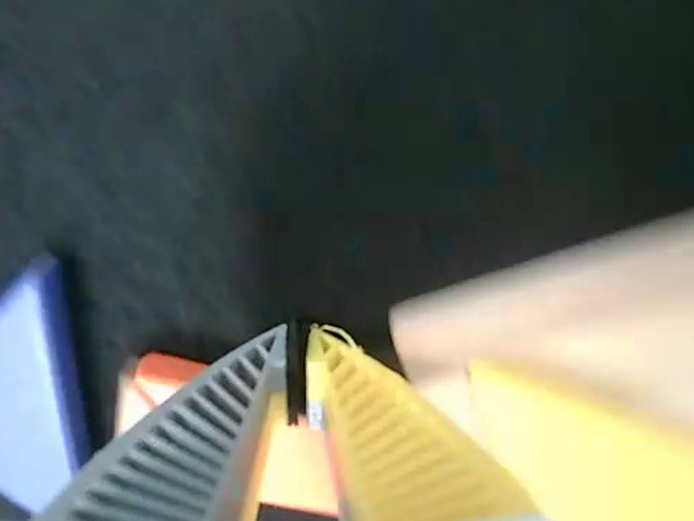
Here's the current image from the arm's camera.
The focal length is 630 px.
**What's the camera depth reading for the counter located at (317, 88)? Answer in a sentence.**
The counter located at (317, 88) appears at a camera distance of 9.1 centimeters.

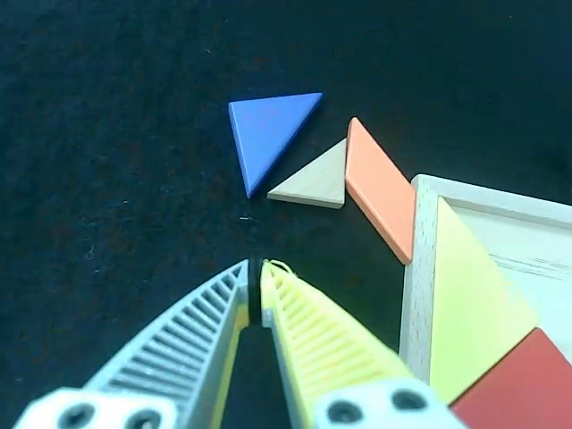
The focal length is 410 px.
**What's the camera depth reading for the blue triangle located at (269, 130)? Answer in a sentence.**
The blue triangle located at (269, 130) appears at a camera distance of 19.2 centimeters.

